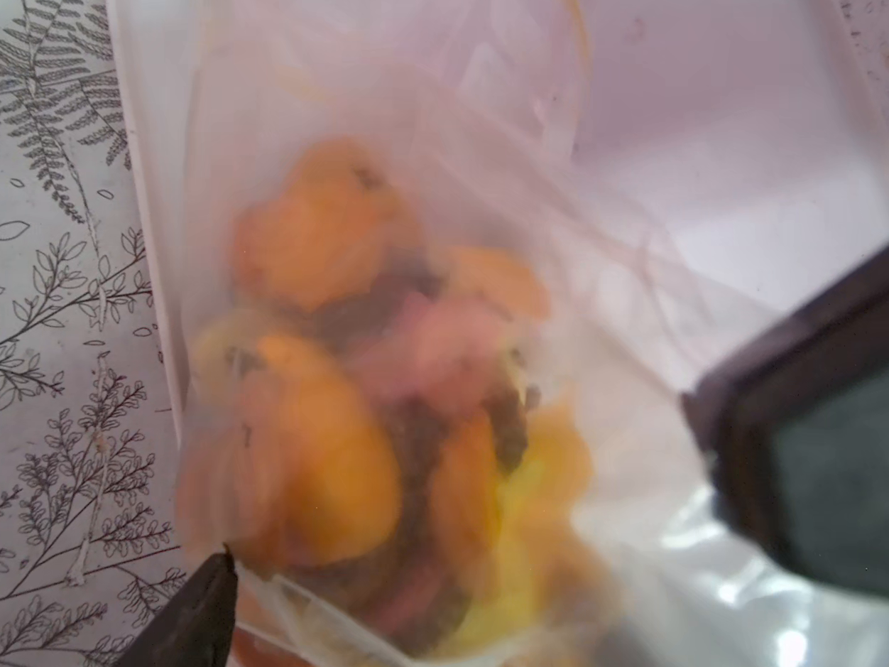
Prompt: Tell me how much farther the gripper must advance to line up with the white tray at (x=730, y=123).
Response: Approximately 7.6 in.

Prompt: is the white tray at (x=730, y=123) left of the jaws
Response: no

